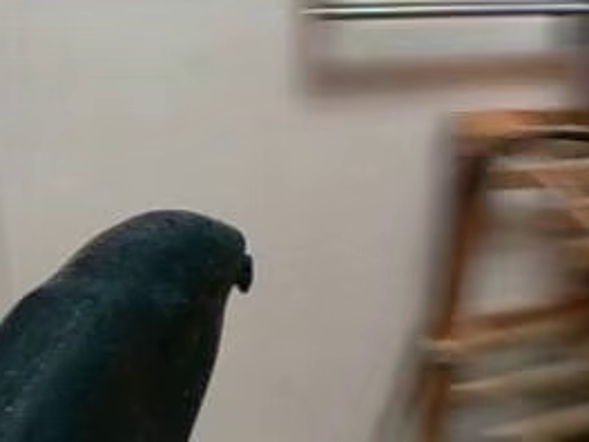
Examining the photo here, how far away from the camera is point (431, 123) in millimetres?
581

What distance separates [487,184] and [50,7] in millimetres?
286

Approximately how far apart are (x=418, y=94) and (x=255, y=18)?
120 millimetres

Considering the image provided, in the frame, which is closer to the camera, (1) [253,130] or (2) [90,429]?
(2) [90,429]

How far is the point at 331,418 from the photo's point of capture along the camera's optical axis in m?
0.712

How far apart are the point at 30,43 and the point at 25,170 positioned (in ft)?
0.238

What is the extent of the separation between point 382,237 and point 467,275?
7.2 centimetres

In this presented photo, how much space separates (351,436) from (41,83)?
385mm

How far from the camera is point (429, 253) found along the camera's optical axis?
25.39 inches

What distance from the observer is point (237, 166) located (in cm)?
55.2

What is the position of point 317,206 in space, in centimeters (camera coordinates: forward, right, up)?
(58.5, 1.6, 0.9)

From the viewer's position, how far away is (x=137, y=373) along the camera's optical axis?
0.253 feet

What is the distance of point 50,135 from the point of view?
51.4 cm

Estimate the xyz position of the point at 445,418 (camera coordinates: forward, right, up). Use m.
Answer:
(0.715, 0.120, -0.157)

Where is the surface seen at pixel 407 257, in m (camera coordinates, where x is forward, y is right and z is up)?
(0.638, 0.081, -0.026)

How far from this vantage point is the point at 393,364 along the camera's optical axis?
2.304 feet

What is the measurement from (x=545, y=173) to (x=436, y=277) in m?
0.146

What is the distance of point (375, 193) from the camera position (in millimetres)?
596

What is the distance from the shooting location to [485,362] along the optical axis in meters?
0.678
